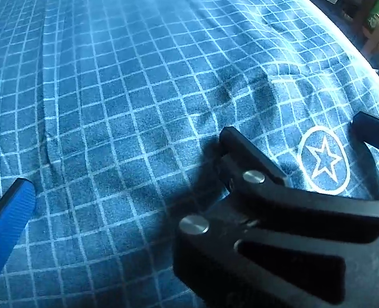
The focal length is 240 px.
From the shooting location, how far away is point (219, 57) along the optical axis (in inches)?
6.78

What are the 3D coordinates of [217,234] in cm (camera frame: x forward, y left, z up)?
(7.4, -1.0, -2.5)

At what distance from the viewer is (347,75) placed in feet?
0.580

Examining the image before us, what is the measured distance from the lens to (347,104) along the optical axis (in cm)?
16.7

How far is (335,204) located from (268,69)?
0.404 ft

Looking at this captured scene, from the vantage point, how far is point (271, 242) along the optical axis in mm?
71

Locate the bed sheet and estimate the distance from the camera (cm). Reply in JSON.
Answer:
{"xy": [110, 54], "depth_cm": 16.0}

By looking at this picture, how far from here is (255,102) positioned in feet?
0.518

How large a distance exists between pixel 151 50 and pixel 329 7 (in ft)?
3.914

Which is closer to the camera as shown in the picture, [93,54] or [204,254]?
[204,254]

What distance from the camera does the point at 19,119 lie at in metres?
0.121

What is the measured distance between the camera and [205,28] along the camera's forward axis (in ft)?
0.615

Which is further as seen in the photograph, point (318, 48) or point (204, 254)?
point (318, 48)

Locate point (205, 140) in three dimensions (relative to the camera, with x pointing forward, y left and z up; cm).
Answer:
(14.1, -0.9, 0.8)

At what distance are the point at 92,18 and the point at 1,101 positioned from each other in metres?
0.110

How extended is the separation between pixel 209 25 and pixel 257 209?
0.536ft

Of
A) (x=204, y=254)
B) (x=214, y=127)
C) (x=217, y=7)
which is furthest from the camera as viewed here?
(x=217, y=7)

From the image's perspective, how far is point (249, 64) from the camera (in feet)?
0.562
